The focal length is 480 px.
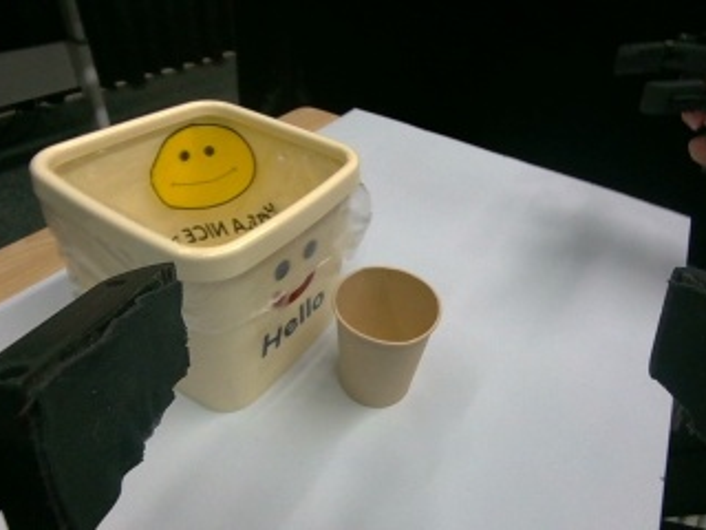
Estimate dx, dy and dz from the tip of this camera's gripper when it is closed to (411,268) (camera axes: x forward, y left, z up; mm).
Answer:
(361, -44, 4)

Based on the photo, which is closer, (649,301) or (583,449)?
(583,449)

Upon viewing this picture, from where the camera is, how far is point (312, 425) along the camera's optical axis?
33.4 cm

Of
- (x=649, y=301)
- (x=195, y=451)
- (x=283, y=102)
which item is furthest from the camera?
(x=283, y=102)

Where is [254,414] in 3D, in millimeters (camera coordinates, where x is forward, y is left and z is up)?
(339, 69, -105)

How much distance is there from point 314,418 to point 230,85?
2468mm

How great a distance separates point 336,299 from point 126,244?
0.430 ft

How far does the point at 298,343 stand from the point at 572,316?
10.03 inches

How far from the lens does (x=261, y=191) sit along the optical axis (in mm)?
408

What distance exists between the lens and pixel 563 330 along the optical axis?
421 millimetres

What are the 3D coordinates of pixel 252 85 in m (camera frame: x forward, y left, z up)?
(1.346, 0.279, 0.502)

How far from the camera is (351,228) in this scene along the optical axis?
0.348 metres

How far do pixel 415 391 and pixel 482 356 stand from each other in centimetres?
6.9

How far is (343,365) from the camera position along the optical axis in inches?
13.21

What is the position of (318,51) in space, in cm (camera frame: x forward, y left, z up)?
(111.8, 7.9, 49.6)

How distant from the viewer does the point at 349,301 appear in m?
0.347

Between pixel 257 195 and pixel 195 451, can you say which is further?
pixel 257 195

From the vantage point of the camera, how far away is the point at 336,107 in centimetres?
114.1

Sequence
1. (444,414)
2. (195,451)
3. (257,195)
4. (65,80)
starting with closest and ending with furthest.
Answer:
(195,451) < (444,414) < (257,195) < (65,80)

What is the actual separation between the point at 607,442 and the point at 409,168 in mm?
406

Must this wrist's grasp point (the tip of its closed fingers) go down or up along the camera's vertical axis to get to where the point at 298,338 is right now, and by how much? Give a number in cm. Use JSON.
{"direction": "down", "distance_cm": 4.8}

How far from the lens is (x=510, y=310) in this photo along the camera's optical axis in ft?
1.433

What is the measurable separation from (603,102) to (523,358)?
0.580 metres

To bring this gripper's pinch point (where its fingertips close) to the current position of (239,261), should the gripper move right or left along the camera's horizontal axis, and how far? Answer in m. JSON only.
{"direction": "left", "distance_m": 0.073}

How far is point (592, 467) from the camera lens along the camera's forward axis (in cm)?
32.2

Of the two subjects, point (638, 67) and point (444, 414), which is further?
point (638, 67)

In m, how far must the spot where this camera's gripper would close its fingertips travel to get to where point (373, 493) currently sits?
0.231
